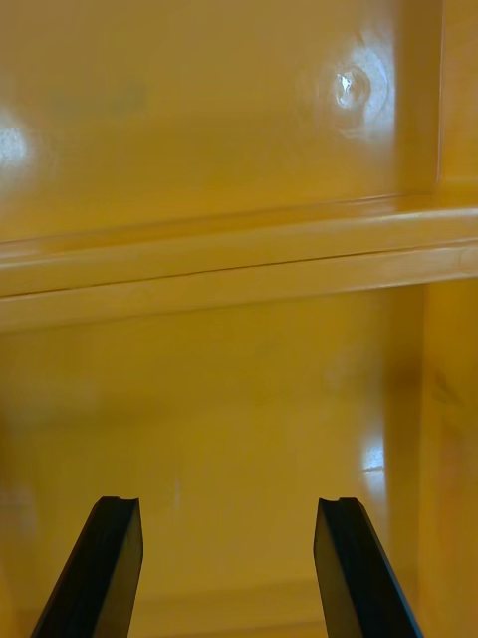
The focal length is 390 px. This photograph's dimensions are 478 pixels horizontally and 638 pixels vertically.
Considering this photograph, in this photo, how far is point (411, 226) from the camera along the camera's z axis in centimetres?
15.9

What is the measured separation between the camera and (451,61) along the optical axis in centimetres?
19.7

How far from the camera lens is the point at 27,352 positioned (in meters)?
0.236

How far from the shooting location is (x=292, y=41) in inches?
7.66

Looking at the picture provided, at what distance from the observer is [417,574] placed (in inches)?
11.36

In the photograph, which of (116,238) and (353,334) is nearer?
(116,238)

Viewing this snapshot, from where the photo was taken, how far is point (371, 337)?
240 millimetres

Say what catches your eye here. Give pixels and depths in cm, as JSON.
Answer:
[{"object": "yellow bin", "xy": [239, 150], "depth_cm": 20.8}]

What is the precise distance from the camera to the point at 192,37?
0.632 feet

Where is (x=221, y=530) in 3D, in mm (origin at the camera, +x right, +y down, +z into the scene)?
(-6, 150, 276)

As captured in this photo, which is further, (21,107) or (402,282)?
(21,107)

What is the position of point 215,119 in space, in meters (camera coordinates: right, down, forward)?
(-0.008, -0.104, 0.204)

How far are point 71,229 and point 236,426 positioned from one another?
155 millimetres

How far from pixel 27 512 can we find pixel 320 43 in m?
0.337

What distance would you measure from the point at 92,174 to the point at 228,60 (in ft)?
0.300

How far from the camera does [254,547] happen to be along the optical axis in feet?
0.921

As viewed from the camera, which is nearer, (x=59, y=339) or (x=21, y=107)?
(x=21, y=107)

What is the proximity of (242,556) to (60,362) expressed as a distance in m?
0.189
